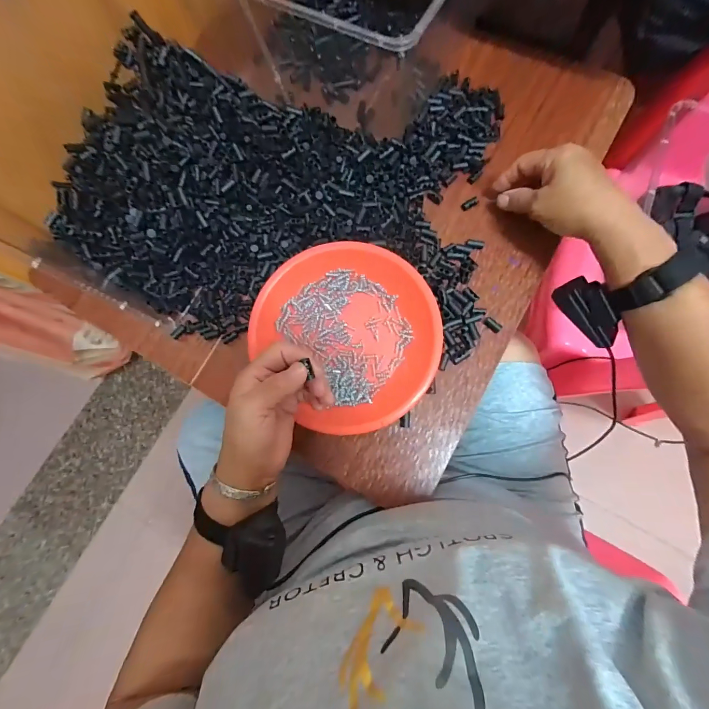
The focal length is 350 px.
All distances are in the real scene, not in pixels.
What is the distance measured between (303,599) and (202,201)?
0.392 m

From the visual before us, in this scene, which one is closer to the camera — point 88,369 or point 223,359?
point 223,359

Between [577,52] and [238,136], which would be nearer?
[238,136]

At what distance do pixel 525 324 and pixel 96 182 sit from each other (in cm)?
68.8

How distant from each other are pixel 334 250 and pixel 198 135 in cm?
19.3

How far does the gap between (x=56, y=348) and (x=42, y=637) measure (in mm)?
731

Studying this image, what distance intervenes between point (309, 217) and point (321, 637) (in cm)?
38.1

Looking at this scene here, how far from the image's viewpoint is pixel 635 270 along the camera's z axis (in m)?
0.289

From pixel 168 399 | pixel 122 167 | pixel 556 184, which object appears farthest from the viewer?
pixel 168 399

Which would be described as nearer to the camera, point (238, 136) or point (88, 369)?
point (238, 136)

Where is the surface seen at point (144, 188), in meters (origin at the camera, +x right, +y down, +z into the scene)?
(-0.222, -0.175, 0.368)

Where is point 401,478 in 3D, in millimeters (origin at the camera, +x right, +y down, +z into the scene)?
(48, 126, 354)

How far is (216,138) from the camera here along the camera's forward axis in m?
0.385

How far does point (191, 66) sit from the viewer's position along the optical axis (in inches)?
15.18

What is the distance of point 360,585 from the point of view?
0.230 meters

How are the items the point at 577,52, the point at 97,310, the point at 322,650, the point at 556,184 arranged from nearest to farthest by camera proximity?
the point at 322,650 < the point at 556,184 < the point at 97,310 < the point at 577,52

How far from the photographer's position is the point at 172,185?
371 millimetres

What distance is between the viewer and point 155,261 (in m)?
0.394

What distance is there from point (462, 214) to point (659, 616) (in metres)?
0.379

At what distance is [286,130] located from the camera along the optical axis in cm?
40.7

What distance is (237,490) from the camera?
10.88 inches

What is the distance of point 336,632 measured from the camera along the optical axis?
20.7 centimetres

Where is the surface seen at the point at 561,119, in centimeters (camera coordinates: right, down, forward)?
(24.8, -28.2, 41.7)
